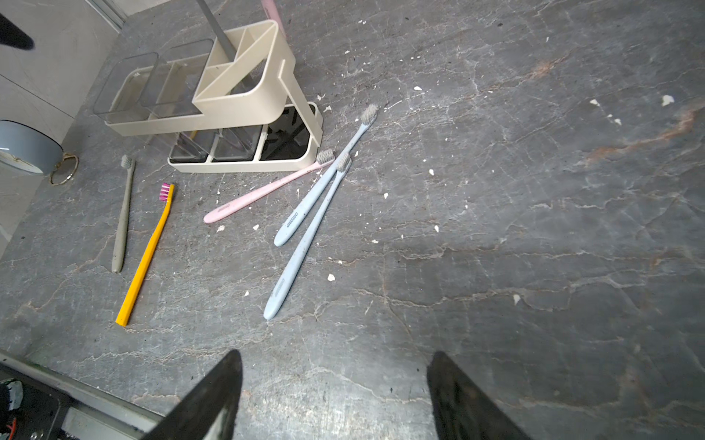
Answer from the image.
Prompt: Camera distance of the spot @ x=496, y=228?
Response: about 21.9cm

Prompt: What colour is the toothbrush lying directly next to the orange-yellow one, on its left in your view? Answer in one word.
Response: Grey

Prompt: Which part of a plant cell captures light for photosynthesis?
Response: The chloroplast

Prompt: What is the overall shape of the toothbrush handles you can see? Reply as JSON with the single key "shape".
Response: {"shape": "long and thin"}

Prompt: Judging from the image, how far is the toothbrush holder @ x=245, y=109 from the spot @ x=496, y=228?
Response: about 24.1cm

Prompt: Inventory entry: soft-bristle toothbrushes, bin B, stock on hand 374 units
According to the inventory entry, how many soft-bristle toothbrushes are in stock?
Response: 374 units

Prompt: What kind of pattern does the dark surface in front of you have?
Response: It has a marble-like pattern of thin, pale, crack-like veins on dark grey.

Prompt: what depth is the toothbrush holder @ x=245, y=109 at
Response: about 21.2cm

